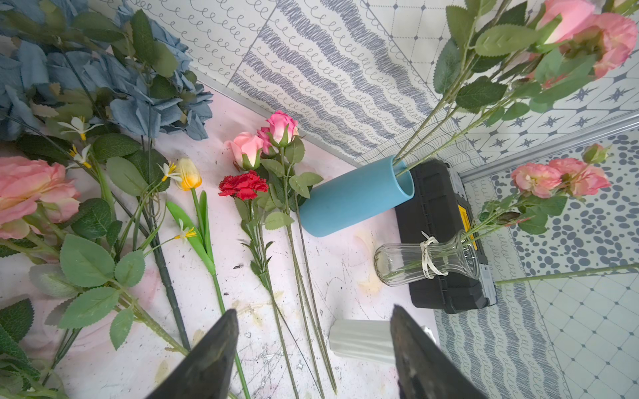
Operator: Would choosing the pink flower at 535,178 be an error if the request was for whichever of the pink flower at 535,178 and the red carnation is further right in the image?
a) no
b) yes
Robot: a) no
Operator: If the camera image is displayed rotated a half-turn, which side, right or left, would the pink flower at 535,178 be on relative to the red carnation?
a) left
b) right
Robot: a) left
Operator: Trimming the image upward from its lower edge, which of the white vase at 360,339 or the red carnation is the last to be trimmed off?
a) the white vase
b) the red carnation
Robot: b) the red carnation
